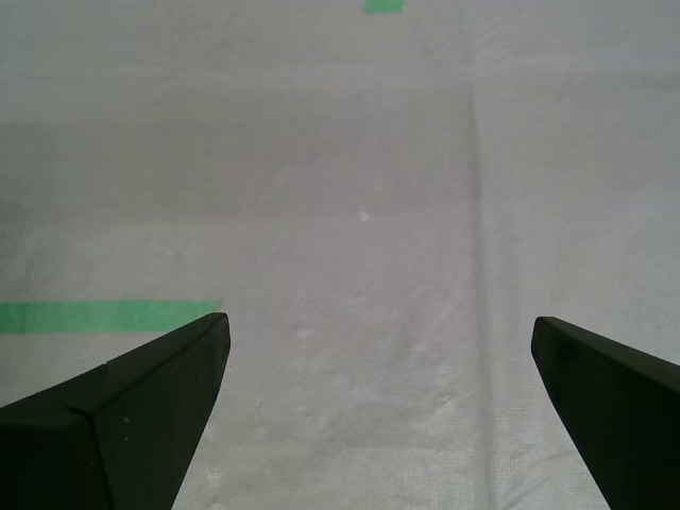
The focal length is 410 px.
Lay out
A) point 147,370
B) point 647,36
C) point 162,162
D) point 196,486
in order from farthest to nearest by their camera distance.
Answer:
point 647,36 → point 162,162 → point 196,486 → point 147,370

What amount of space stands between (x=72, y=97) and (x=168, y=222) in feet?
0.354

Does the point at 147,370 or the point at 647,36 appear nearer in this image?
the point at 147,370

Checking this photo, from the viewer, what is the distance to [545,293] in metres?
0.267

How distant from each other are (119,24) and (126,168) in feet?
0.334

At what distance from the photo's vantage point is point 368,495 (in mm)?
248

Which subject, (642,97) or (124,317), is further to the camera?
(642,97)

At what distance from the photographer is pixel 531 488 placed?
25.2cm

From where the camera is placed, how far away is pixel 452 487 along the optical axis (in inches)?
9.86

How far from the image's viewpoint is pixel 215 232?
26.2 cm

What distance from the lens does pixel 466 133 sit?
0.277 meters

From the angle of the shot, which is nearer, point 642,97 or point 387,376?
point 387,376

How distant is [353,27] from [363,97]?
0.170 feet

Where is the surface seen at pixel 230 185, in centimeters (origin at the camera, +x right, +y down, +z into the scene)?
(-7.6, -4.7, 26.6)

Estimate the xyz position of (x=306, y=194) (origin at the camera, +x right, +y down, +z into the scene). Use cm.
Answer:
(-2.6, -4.1, 26.8)

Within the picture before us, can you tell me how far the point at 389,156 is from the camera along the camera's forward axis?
0.896ft

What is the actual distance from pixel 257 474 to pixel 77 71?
28.6cm

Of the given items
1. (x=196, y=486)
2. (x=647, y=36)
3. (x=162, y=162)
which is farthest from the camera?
(x=647, y=36)

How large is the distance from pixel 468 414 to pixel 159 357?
22.5 centimetres

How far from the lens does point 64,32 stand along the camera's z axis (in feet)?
0.900

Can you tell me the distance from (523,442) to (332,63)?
27.7 centimetres

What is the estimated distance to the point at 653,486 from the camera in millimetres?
70

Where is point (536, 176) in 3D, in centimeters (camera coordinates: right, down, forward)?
(12.7, -5.4, 27.5)
